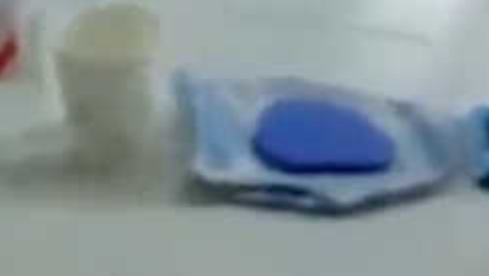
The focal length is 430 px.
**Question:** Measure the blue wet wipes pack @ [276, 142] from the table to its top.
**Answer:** ~2.3 cm.

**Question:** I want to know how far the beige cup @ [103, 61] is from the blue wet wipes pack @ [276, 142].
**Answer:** ~13.0 cm.

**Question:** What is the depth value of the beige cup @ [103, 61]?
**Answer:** ~20.2 cm.

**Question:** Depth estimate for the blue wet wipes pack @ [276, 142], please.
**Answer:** ~29.1 cm.

